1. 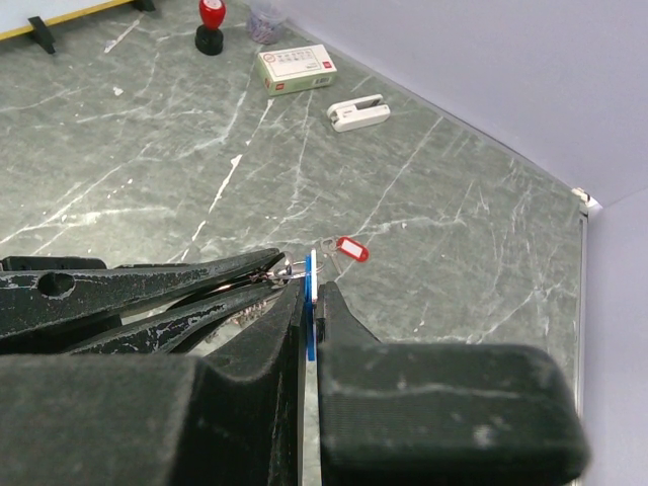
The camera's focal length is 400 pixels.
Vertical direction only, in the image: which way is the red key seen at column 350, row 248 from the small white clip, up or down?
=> down
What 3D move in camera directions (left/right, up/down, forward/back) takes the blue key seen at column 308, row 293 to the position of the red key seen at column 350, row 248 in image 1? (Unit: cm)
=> 3.4 right, 0.6 up and 42.4 forward
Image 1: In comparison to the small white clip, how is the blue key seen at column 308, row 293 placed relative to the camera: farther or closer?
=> closer
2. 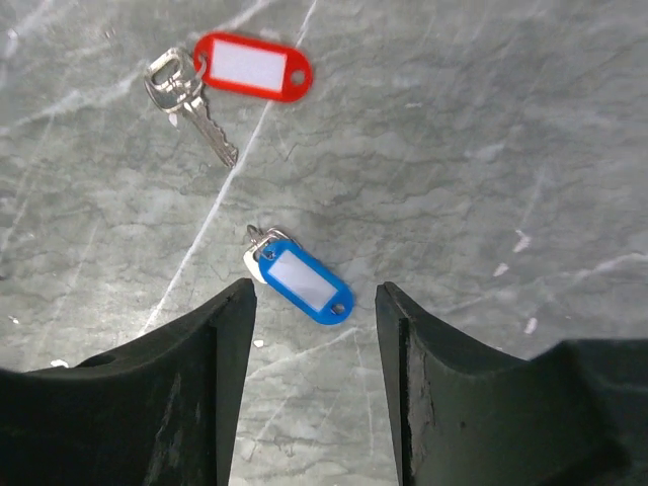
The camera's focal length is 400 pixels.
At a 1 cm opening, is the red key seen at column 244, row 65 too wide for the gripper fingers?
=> Yes
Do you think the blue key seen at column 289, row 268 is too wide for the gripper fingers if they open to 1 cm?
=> Yes
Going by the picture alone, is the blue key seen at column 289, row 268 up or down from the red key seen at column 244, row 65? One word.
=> down
